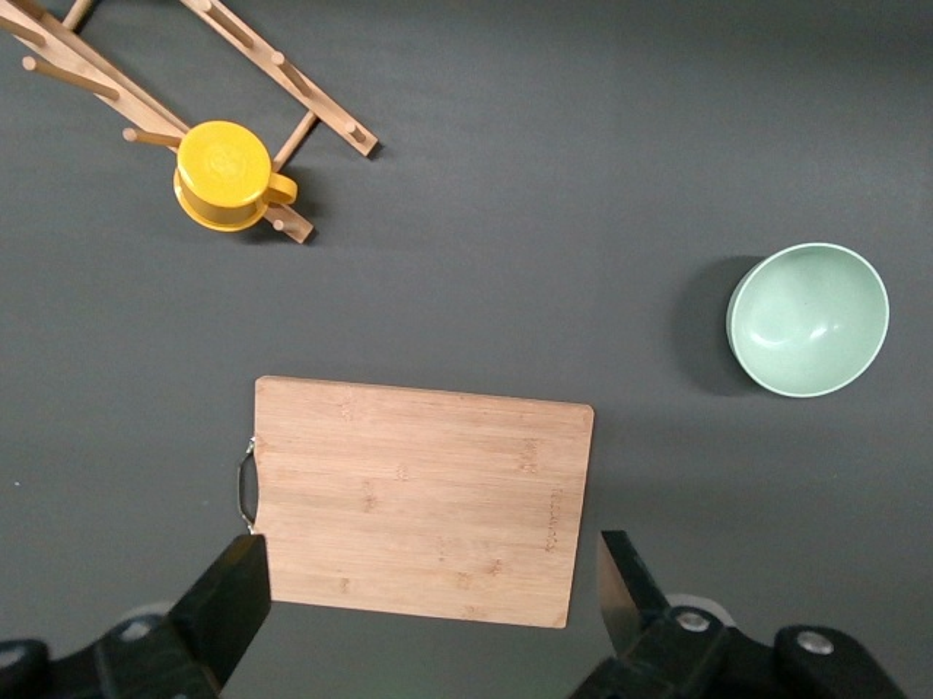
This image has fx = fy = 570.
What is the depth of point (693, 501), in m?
0.572
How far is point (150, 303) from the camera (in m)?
0.554
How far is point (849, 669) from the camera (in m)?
0.090
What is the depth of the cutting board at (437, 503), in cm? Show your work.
True span ≈ 32.5 cm
Edges: (259, 487), (580, 517)
Span in pixels = √((580 - 259)² + (517 - 487)²) = 322 px
Depth = focal length · true span / span in pixels = 570 · 32.5 / 322 = 57.5 cm
